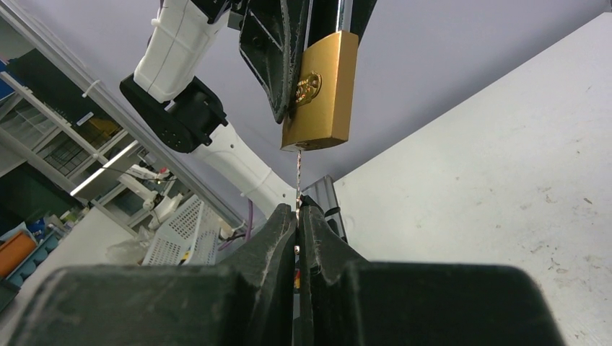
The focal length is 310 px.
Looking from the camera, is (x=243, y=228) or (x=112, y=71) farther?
(x=243, y=228)

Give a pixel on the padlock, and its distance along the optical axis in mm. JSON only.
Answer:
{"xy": [321, 86], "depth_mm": 135}

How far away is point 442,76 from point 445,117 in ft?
0.325

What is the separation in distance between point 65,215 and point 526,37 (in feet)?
10.242

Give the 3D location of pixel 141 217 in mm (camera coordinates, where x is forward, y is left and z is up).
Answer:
(2788, 1449, -401)

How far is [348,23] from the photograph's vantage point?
13.8 centimetres

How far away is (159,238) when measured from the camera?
103.4cm

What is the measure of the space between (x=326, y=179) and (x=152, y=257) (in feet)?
1.950

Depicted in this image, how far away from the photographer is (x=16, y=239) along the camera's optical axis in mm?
2083

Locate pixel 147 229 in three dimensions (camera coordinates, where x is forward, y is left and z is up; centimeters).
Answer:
(274.7, 137.6, -50.3)

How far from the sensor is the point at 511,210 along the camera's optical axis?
469mm

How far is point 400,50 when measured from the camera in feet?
2.359

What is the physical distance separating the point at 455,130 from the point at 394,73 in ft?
0.638

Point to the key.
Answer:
(298,173)

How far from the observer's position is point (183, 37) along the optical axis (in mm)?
339

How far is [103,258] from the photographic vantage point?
2.350 metres

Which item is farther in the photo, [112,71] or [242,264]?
[112,71]

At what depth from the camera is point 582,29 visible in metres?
0.667

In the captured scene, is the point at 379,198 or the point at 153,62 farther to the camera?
the point at 379,198
